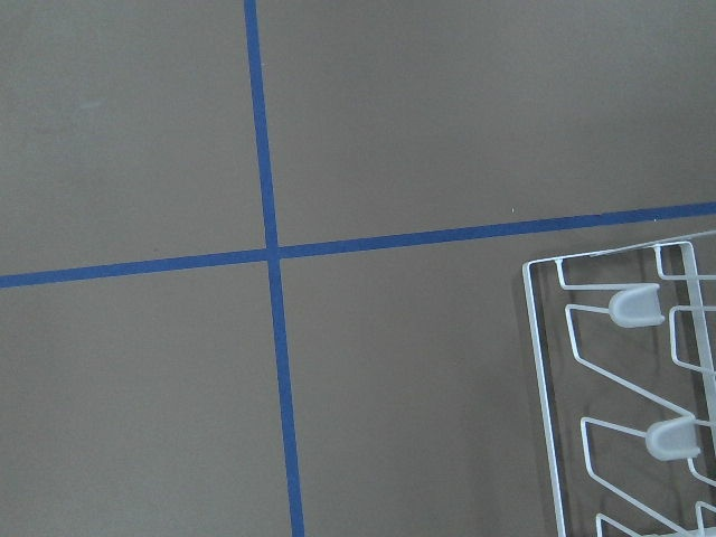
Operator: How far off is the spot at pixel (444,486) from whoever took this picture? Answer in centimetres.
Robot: The camera is 41cm from the spot at pixel (444,486).
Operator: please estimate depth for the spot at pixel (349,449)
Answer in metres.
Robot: The camera is 0.42m from the spot at pixel (349,449).
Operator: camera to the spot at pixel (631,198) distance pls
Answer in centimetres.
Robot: Depth: 42cm.
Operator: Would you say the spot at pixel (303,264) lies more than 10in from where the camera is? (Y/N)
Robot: Y.
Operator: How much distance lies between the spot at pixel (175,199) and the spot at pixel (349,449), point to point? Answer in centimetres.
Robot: 25cm
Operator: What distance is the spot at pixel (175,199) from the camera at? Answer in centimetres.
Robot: 43cm from the camera.
